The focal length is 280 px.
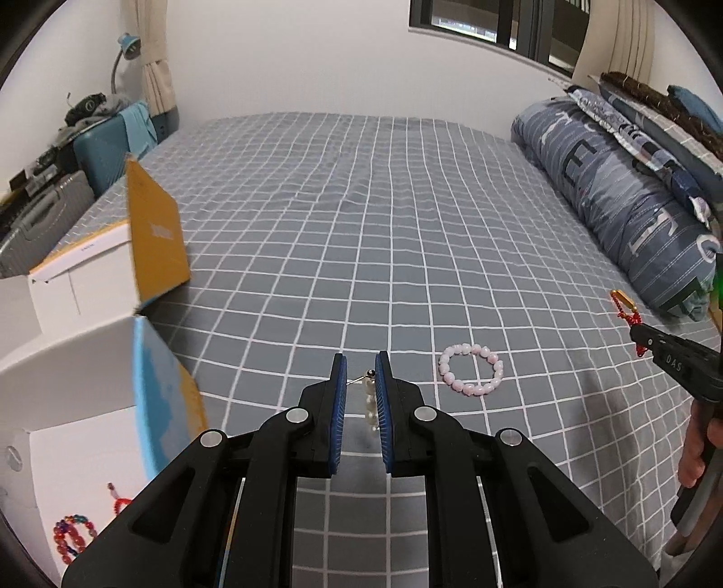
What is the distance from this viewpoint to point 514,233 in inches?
19.68

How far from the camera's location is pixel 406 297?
1.148 feet

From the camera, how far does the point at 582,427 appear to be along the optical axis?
21.6 centimetres

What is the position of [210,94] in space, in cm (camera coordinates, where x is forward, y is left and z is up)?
(78.7, 60.7, 82.5)

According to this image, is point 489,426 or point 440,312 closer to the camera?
point 489,426

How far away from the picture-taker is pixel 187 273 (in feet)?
1.105

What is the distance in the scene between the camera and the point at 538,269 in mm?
420

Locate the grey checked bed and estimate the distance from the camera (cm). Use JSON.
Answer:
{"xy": [361, 216], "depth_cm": 48.8}

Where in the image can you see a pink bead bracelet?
(471, 375)

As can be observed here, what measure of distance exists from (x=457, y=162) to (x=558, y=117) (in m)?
0.432

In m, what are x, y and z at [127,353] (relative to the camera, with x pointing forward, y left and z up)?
(0.163, 0.188, -0.046)

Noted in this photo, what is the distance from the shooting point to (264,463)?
2.14 inches

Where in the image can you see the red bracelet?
(626, 310)

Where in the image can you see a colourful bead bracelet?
[72,538]

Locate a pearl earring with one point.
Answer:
[370, 403]

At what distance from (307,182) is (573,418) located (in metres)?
0.647

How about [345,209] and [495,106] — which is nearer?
[345,209]

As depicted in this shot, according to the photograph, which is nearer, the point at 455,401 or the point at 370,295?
the point at 455,401

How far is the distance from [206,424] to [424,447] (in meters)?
0.230

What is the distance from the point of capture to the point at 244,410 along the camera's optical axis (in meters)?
0.228

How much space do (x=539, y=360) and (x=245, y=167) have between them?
30.09 inches

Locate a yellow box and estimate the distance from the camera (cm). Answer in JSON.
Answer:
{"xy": [154, 240], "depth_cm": 20.4}

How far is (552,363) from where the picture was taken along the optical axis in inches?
10.97
